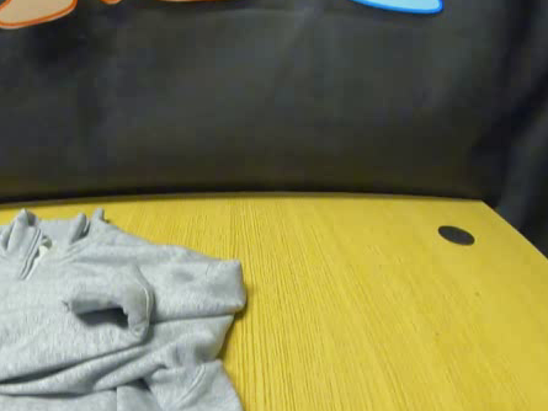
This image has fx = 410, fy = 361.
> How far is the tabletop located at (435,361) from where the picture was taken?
29.9 centimetres.
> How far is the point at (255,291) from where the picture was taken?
38.7 centimetres.
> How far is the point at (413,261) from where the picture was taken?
45.8 centimetres.
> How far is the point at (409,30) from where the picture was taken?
53.5 centimetres.
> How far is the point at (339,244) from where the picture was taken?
48.9 centimetres.
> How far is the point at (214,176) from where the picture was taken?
60.2 centimetres.
